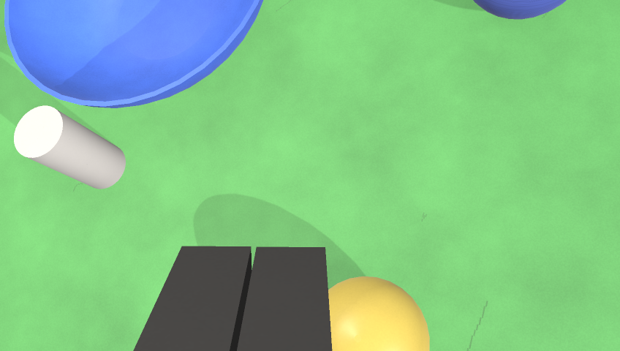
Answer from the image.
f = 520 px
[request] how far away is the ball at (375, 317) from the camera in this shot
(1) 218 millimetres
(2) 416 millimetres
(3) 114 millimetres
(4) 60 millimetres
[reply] (1)
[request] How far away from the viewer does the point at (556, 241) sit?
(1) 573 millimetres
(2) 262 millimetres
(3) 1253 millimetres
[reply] (2)
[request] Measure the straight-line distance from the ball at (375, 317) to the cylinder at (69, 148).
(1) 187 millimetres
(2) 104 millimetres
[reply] (1)
